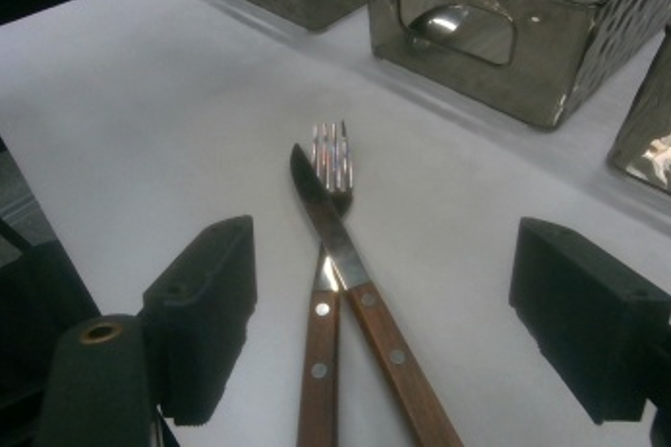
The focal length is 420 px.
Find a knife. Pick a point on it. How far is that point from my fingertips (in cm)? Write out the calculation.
Where the fingertips would meet: at (378, 239), depth ≈ 11.2 cm
Knife: at (343, 252), depth ≈ 20.1 cm
Ahead = object depth - fingertip depth = 20.1 - 11.2 = 8.9 cm
Right of the fingertips ≈ -1.0 cm
Down from the fingertips ≈ 1.1 cm
Total distance = √(ahead² + right² + down²) = √(8.9² + (-1.0)² + 1.1²) = 9.0 cm
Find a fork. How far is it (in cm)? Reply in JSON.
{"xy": [327, 177], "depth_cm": 24.3}
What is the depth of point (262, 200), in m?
0.238
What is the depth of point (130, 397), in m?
0.053
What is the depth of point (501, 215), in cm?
21.5
